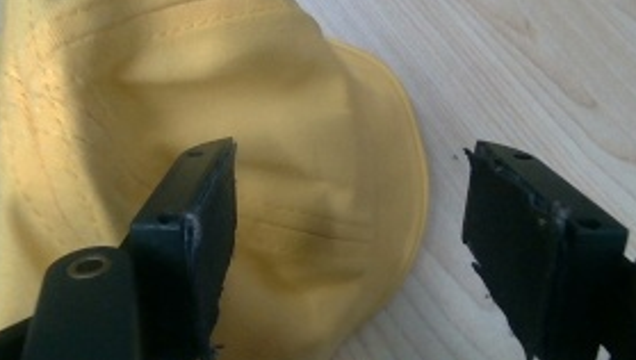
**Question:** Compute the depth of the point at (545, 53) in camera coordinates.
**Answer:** approximately 25.0 cm

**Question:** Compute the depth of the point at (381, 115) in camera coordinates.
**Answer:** approximately 22.4 cm

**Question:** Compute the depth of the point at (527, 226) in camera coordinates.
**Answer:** approximately 8.1 cm

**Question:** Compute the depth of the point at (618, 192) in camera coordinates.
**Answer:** approximately 24.0 cm

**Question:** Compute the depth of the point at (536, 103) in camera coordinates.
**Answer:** approximately 24.5 cm

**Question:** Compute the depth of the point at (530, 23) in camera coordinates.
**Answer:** approximately 25.2 cm

